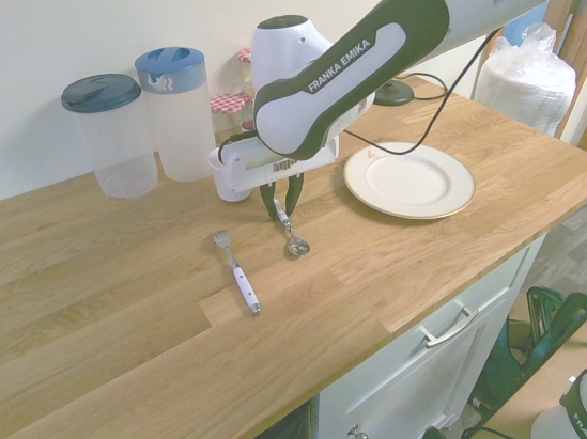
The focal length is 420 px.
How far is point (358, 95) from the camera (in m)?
0.418
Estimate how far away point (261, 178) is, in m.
0.672
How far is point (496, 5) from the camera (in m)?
0.356
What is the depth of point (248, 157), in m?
0.636
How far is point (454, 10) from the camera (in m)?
0.358
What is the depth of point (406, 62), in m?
0.383
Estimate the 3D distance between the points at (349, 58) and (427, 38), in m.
0.074
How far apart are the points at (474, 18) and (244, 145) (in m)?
0.366
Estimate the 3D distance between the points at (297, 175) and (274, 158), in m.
0.069
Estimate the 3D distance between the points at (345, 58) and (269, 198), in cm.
35.7
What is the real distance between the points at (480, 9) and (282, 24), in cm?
25.4
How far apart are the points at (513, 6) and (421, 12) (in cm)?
7.9
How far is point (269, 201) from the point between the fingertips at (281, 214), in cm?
5.8
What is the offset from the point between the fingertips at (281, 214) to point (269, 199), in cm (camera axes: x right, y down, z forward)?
-1.8, -2.9, -5.2
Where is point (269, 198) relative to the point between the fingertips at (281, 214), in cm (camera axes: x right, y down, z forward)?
-1.8, -3.1, -5.3
